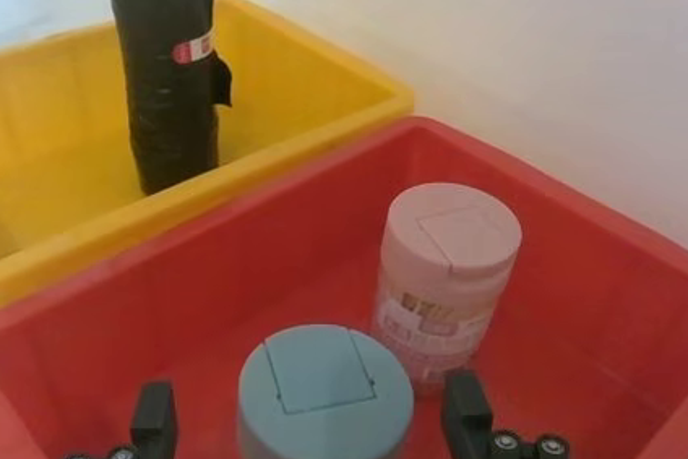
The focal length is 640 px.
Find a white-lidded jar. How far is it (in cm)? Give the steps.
Location: (451, 242)
Opposite edges: (381, 269), (493, 307)
Span in the image = √((493 − 381)² + (307 − 269)²) = 118 px
Real span ≈ 4.4 cm
Distance from the camera = focal length × real span ÷ span in the image = 640 × 4.4 ÷ 118 = 23.9 cm
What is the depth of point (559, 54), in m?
0.321
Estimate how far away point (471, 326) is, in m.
0.242
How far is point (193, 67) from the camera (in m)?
0.318
